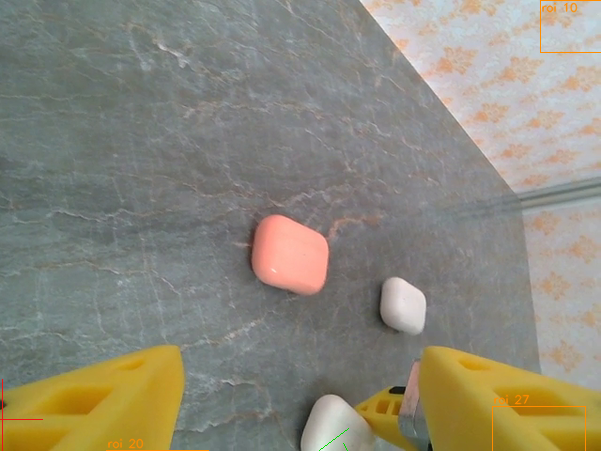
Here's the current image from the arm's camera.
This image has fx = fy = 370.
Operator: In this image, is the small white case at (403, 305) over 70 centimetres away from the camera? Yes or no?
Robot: no
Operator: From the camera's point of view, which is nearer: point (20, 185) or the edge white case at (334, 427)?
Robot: Point (20, 185) sits closer.
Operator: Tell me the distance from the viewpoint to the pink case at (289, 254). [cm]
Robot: Close to 23.0 centimetres.
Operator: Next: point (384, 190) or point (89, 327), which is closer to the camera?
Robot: The nearer one is point (89, 327).
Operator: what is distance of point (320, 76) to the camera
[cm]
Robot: Point (320, 76) sits about 32.4 centimetres away.
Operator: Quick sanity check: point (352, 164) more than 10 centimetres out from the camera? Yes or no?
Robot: yes
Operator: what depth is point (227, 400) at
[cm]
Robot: Its depth is about 20.4 centimetres.
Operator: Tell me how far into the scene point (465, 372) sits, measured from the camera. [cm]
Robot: Close to 7.5 centimetres.
